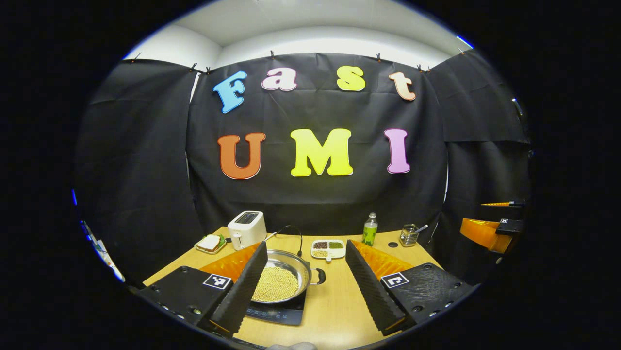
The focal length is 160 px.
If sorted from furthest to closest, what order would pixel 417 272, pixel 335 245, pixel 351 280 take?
pixel 335 245
pixel 351 280
pixel 417 272

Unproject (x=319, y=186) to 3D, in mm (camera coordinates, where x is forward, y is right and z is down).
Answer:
(835, 56, 57)

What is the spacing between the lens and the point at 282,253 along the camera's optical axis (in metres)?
0.485

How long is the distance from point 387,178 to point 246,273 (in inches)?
34.34

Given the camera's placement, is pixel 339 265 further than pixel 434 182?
No

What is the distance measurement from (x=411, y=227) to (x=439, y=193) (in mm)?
425

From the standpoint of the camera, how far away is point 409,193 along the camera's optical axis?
0.794 m

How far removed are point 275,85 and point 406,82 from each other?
0.871m

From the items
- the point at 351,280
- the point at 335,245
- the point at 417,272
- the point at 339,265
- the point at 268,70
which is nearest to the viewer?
the point at 417,272

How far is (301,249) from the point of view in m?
0.652

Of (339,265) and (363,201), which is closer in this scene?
(339,265)

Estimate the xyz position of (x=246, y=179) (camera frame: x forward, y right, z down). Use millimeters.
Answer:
(834, -356, 13)

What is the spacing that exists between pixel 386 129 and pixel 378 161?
0.222m

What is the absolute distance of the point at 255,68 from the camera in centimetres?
73.9

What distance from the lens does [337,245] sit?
2.168 ft

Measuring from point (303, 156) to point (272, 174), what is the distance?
20.5 centimetres

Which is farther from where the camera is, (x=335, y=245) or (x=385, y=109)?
(x=385, y=109)

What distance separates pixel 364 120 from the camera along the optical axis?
778 millimetres

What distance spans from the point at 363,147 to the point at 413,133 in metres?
0.350

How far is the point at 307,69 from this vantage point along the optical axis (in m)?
0.746

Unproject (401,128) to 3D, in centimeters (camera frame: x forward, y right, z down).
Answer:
(75.6, 54.9, -33.2)

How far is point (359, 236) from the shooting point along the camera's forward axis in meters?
0.733

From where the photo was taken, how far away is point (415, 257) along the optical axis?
0.475m
